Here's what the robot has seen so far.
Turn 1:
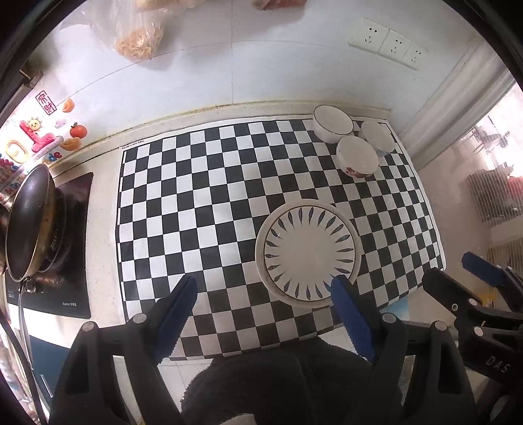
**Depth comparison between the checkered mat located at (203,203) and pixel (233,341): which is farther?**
checkered mat located at (203,203)

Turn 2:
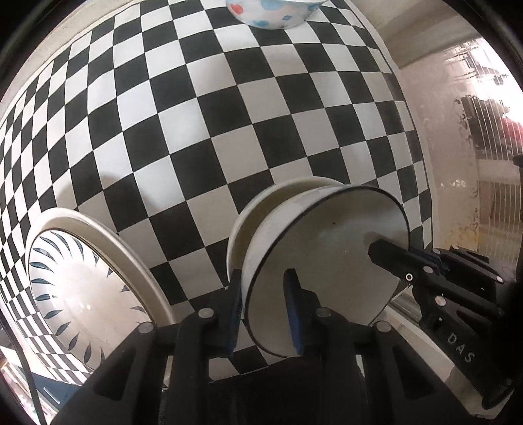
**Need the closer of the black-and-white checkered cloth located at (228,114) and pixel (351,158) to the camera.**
black-and-white checkered cloth located at (228,114)

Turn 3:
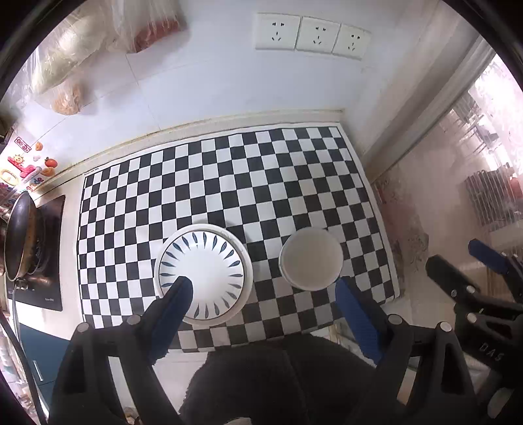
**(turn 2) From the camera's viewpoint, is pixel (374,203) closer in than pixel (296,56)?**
Yes

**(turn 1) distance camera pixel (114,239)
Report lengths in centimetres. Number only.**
36.8

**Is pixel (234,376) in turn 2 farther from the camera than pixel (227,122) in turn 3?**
No

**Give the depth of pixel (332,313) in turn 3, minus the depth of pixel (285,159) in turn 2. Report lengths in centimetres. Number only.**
21.6

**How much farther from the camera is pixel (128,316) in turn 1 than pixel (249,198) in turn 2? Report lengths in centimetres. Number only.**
14.4

